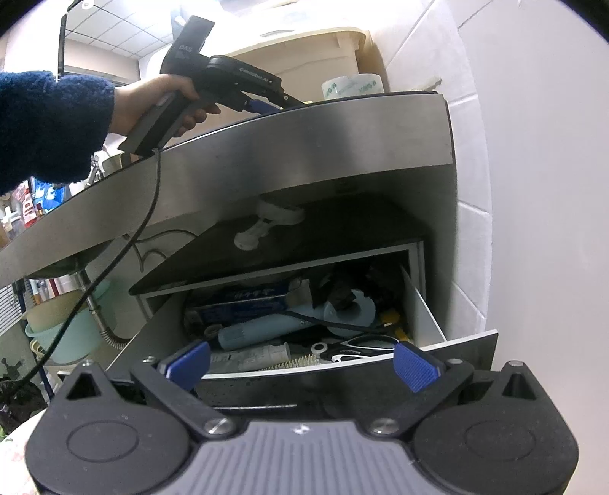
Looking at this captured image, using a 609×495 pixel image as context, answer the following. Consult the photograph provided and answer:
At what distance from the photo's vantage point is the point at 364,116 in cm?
22.7

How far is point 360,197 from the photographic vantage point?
2.081 feet

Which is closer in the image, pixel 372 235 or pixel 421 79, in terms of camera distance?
pixel 421 79

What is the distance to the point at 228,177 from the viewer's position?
255 mm

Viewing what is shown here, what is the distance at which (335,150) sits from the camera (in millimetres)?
243

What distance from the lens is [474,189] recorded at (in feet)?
0.734

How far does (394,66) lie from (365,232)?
269mm

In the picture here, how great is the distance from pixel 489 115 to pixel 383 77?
11.75 inches

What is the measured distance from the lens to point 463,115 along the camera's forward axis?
7.78 inches

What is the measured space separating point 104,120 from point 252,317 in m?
0.384

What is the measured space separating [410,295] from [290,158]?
0.802ft

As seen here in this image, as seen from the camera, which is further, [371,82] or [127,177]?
[371,82]

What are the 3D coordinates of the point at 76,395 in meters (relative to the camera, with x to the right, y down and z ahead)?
(-0.072, 0.039, 0.061)

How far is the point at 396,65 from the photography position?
31.1cm

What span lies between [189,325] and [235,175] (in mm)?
358

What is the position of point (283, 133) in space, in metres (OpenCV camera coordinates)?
(-0.017, -0.128, 0.237)

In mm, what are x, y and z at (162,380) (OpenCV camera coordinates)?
(-42, 33, 74)

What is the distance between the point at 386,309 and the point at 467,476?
40.5 centimetres

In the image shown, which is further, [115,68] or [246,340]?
[115,68]

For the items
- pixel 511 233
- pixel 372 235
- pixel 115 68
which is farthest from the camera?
pixel 115 68

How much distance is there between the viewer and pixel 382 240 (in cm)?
39.3

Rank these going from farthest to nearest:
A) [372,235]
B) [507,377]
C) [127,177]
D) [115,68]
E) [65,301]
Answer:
1. [115,68]
2. [65,301]
3. [372,235]
4. [127,177]
5. [507,377]

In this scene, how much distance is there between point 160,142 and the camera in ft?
0.818
